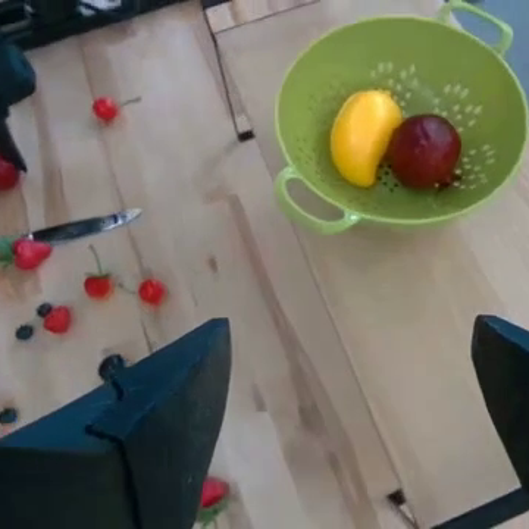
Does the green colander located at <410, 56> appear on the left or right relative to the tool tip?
right
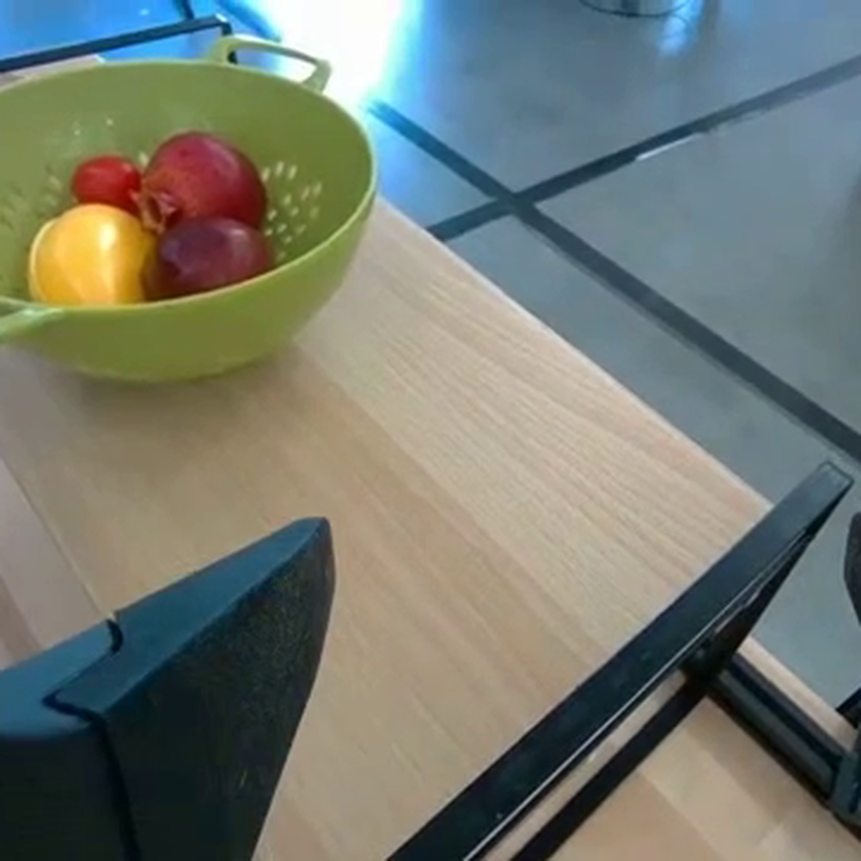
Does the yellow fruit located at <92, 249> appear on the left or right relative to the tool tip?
left
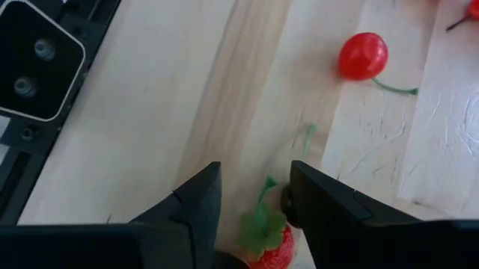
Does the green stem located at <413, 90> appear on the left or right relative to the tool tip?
right
